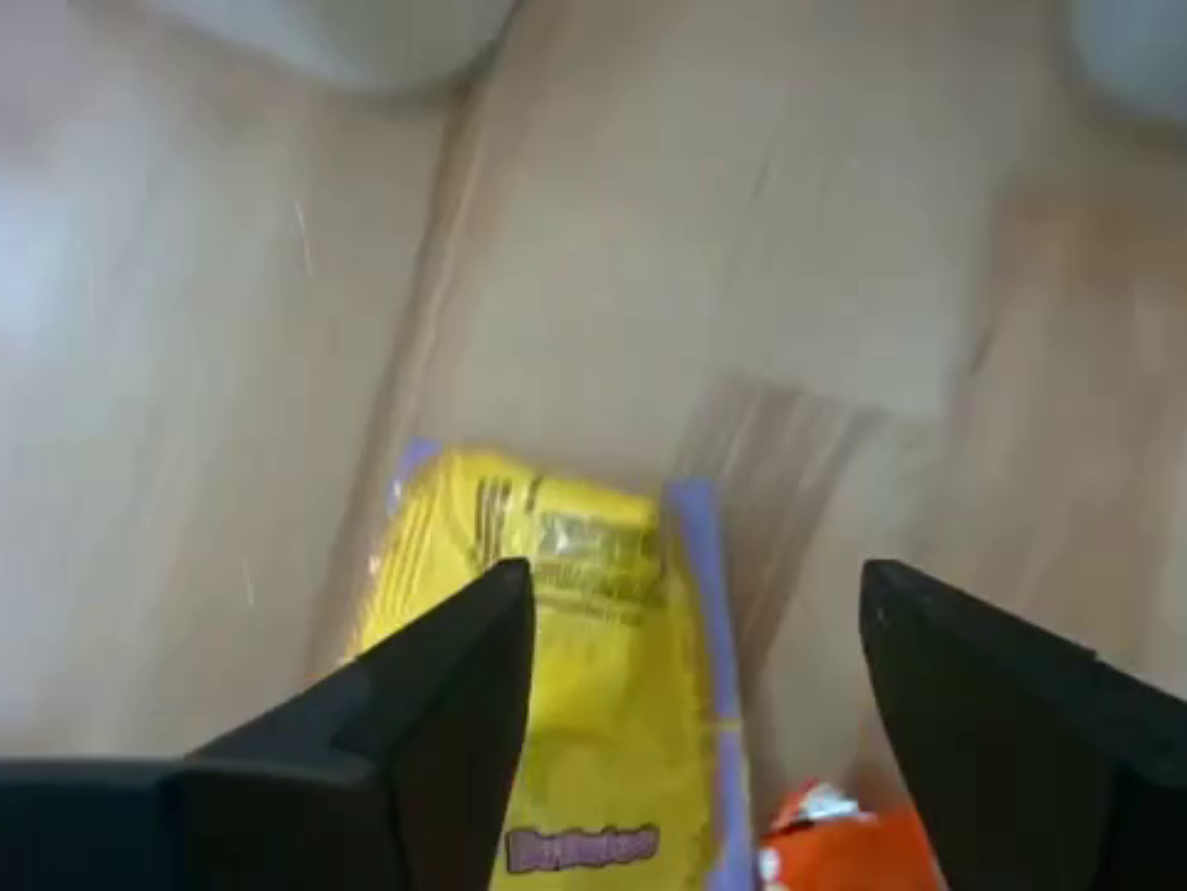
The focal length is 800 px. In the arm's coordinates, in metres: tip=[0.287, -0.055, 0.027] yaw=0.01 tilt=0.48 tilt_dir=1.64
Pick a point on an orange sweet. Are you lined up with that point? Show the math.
Orange sweet: at (832, 842)
Spot straight below the gripper: (692, 586)
Gap right in the image ≈ 0.022 m
Gap up in the image ≈ -0.040 m
Image right, in the arm's axes = (cos(yaw), sin(yaw)) = (cos(0.01), sin(0.01)) = (1.000, 0.010)
Image up, in the arm's axes = (-sin(yaw), cos(yaw)) = (-0.010, 1.000)
Move = gap right × image right + gap up × image up = 0.022 × (1.000, 0.010) + (-0.040) × (-0.010, 1.000) = (0.022, -0.040) m
Target = tip + move = (0.287, -0.055) + (0.022, -0.040) = (0.309, -0.095) m
Length of the move = √(0.022² + (-0.040)²) = 0.046 m
Lined up (within 0.02 m)? 0.046 ≥ 0.02, so no
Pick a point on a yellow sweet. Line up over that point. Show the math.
Yellow sweet: at (560, 681)
Spot straight below the gripper: (692, 586)
Gap right in the image ≈ -0.021 m
Gap up in the image ≈ -0.015 m
Image right, in the arm's axes = (cos(yaw), sin(yaw)) = (cos(0.01), sin(0.01)) = (1.000, 0.010)
Image up, in the arm's axes = (-sin(yaw), cos(yaw)) = (-0.010, 1.000)
Move = gap right × image right + gap up × image up = -0.021 × (1.000, 0.010) + (-0.015) × (-0.010, 1.000) = (-0.021, -0.015) m
Target = tip + move = (0.287, -0.055) + (-0.021, -0.015) = (0.266, -0.070) m
Length of the move = √((-0.021)² + (-0.015)²) = 0.026 m
Lined up before moving (within 0.02 m)? 0.026 ≥ 0.02, so no
